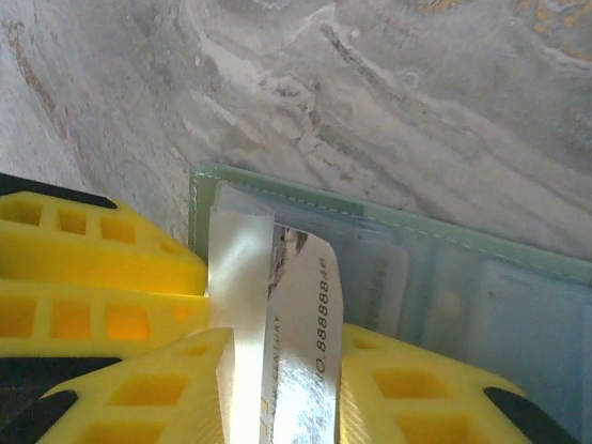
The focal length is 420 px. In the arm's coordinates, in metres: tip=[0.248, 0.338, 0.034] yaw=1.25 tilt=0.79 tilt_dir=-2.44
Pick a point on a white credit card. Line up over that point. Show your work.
White credit card: pixel (310, 294)
Where the gripper would land: (279, 345)
Error right in the picture: about 0.012 m
Error up in the picture: about 0.015 m
Picture right, in the arm's axes = (cos(yaw), sin(yaw)) = (cos(1.25), sin(1.25)) = (0.315, 0.949)
Picture up, in the arm's axes = (-sin(yaw), cos(yaw)) = (-0.949, 0.315)
Move = error right * picture right + error up * picture up = 0.012 * (0.315, 0.949) + 0.015 * (-0.949, 0.315) = (-0.010, 0.016) m
Target = tip + move = (0.248, 0.338) + (-0.010, 0.016) = (0.238, 0.354) m
Distance to move = sqrt((-0.010)^2 + 0.016^2) = 0.019 m
Already lined up (within 0.02 m)? 0.019 < 0.02, so yes
